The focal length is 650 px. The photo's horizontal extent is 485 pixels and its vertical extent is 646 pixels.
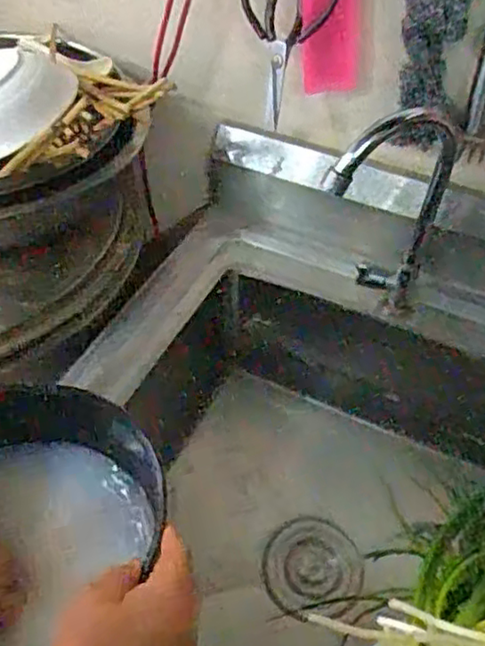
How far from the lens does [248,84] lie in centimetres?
87.3

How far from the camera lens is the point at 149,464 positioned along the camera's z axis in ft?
1.987

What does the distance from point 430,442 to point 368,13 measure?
52.0 centimetres

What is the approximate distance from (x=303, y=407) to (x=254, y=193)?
0.957 ft

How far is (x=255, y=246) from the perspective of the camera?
87.4 centimetres

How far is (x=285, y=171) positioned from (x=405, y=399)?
0.332 metres

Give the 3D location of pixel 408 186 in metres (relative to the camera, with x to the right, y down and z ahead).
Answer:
(0.204, -0.168, 0.789)

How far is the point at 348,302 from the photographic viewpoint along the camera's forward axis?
82.0cm

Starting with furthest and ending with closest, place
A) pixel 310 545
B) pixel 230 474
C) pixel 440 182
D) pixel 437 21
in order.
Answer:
1. pixel 230 474
2. pixel 310 545
3. pixel 440 182
4. pixel 437 21

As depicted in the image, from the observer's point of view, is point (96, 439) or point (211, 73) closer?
point (96, 439)

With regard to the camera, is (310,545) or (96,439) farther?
(310,545)

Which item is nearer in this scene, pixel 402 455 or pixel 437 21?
pixel 437 21

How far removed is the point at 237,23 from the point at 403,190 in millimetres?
288

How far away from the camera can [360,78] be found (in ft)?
2.375

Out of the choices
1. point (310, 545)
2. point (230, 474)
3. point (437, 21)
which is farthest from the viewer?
point (230, 474)

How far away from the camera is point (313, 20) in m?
0.663

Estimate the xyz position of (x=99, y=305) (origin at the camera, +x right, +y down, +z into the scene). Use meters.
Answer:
(-0.158, -0.020, 0.727)

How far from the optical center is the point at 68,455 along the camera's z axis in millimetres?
613

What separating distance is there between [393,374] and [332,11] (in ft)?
1.450

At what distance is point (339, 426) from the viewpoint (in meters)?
0.870

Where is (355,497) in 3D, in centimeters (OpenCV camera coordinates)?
(14.7, 22.5, 86.1)

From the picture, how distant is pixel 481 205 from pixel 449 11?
22.0 centimetres

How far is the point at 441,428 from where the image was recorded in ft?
2.738
